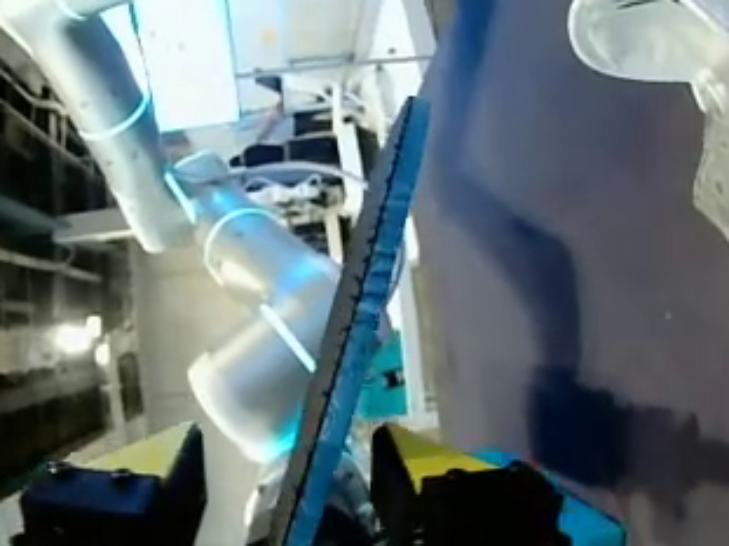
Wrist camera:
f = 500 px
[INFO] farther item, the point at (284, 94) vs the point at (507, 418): the point at (284, 94)
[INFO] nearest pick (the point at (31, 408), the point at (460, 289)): the point at (460, 289)
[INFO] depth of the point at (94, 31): 0.4 m
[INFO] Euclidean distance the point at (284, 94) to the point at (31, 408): 4.5 m
